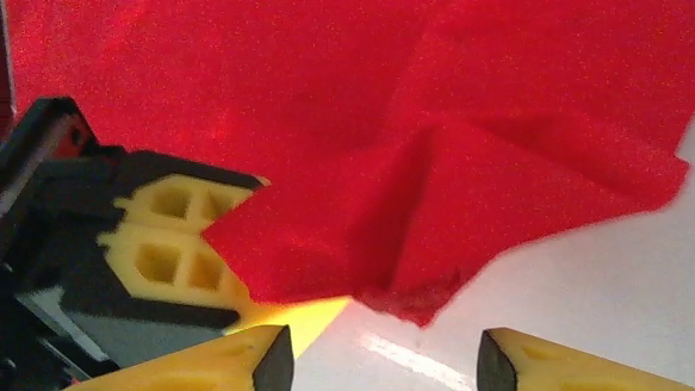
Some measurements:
- So is the cloth at pixel (227,14) left of the fingers, or right of them?
Options: right | left
- left
- Along the approach axis only, how far from the fingertips to the cloth at pixel (227,14)?
Options: 6.5 centimeters | 9.6 centimeters | 21.1 centimeters | 14.2 centimeters
- 21.1 centimeters
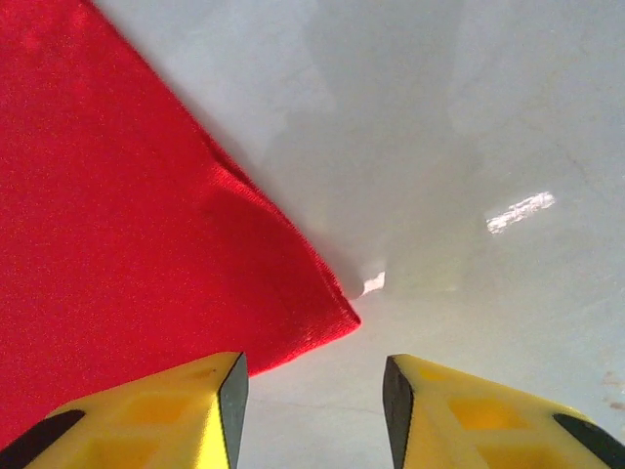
- So is the red cloth at pixel (148,261) left of the fingers, or right of them?
Options: right | left
- left
- Along the approach axis only, how far from the fingertips to the red cloth at pixel (148,261)?
Options: 0.5 centimeters | 2.9 centimeters | 1.6 centimeters | 0.8 centimeters
- 2.9 centimeters
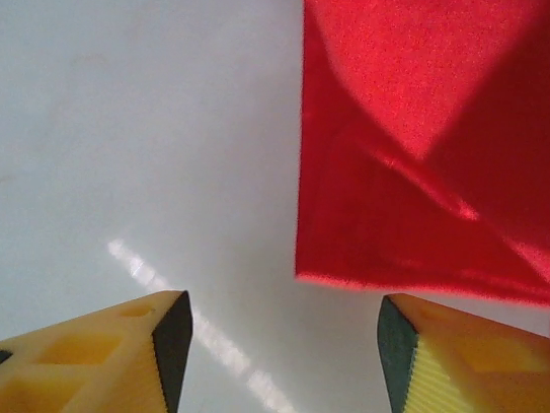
- So is the red cloth at pixel (509,148) left of the fingers, or right of them?
Options: right | left
- right
- Along the approach axis only, how far from the fingertips to the red cloth at pixel (509,148)?
Options: 2.1 centimeters | 4.1 centimeters
- 4.1 centimeters
